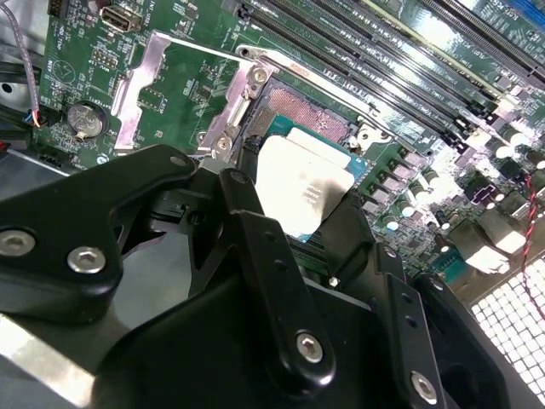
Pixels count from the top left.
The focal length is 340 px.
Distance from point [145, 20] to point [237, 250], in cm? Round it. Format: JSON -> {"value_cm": 15}
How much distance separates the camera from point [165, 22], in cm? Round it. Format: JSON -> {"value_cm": 17}
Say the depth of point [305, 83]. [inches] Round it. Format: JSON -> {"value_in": 7}
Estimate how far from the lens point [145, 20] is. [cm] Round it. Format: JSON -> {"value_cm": 17}
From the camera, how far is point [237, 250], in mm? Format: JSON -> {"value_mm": 85}
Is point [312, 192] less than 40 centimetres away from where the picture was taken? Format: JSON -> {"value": true}
